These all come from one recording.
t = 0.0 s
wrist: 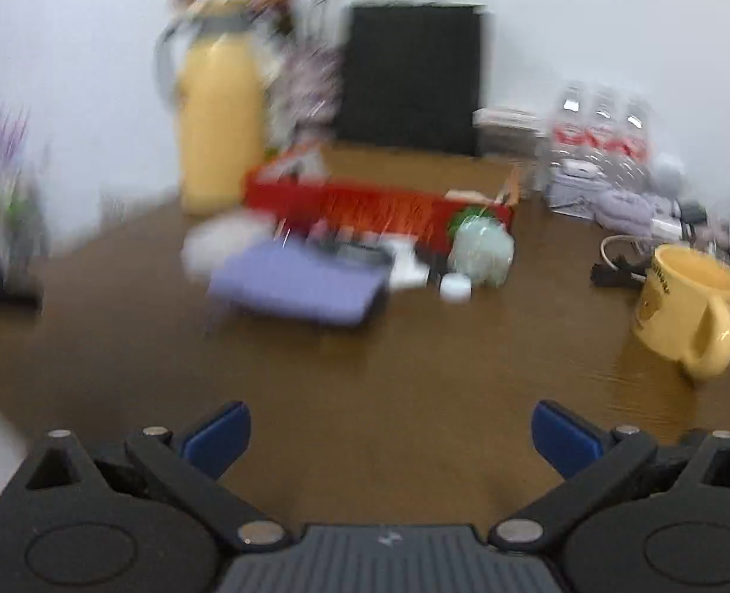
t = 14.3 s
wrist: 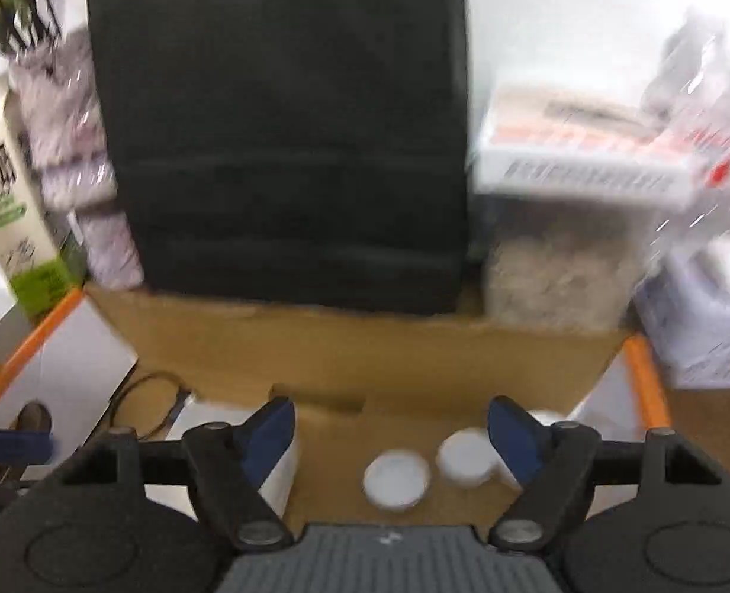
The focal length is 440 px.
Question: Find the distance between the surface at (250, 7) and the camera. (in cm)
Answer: 19.4 centimeters

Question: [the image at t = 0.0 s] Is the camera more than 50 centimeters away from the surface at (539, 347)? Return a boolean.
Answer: false

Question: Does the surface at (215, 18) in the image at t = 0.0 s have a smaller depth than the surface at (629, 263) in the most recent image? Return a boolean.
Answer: false

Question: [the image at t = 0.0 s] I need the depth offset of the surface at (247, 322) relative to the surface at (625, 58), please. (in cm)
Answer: -21.9 centimeters

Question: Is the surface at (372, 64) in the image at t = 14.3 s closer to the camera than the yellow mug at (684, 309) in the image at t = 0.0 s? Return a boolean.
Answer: true

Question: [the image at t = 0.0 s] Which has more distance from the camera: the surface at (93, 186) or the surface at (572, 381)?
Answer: the surface at (93, 186)

